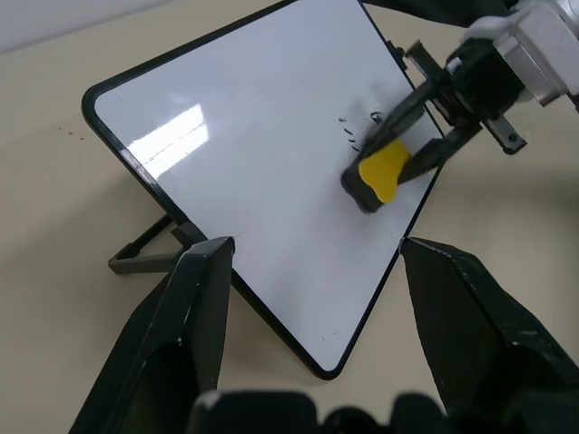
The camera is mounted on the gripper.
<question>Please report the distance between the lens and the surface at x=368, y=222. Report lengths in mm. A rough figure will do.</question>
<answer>around 255 mm</answer>
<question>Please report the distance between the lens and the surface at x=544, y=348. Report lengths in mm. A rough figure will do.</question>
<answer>around 62 mm</answer>
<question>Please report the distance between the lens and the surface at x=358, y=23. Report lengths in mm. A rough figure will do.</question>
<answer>around 308 mm</answer>
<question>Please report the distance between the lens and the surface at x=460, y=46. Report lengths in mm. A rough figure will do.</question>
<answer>around 240 mm</answer>
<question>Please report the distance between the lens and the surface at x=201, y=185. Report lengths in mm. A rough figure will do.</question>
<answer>around 183 mm</answer>
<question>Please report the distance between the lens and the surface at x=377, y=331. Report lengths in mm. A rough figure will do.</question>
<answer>around 227 mm</answer>
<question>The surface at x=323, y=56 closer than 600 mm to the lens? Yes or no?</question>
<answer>yes</answer>
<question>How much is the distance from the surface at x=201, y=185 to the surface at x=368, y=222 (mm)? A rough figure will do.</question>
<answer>around 126 mm</answer>
